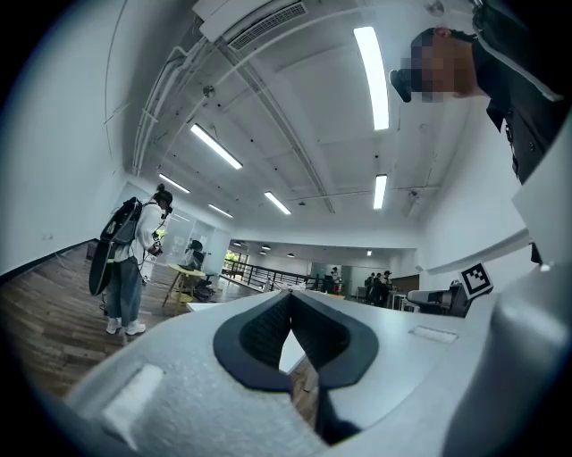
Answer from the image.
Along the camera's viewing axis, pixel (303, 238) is 5.0 m out.
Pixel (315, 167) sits 3.0 m from the camera.
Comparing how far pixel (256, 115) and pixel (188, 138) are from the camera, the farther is pixel (188, 138).
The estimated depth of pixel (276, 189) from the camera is 4.5 m.
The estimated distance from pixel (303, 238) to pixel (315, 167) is 2.8 m.
